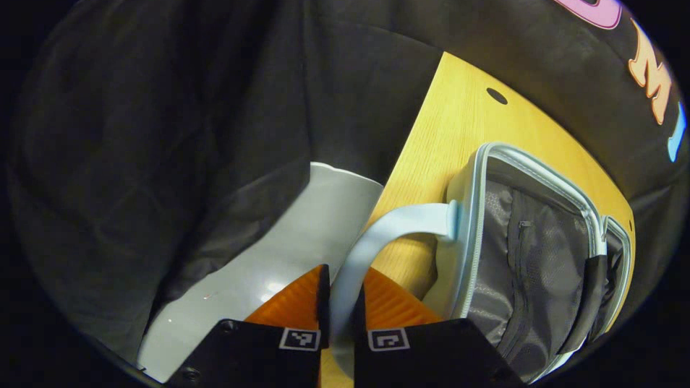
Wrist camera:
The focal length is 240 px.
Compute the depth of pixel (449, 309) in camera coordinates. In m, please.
0.11 m

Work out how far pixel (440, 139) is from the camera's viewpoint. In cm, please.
27 cm

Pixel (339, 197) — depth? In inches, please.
40 in

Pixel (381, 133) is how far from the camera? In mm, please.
766 mm

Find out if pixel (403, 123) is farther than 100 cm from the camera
nope

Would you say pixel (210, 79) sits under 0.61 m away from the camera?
yep

